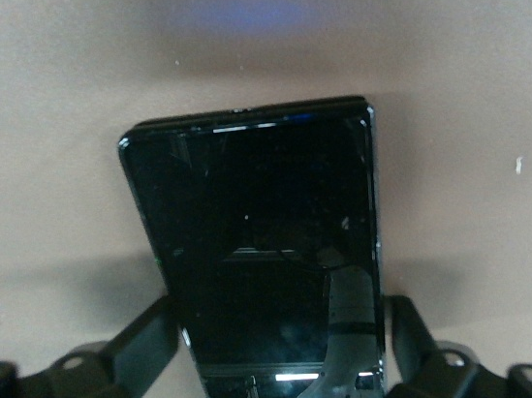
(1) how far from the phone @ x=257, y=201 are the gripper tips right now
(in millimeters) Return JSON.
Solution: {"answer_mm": 75}
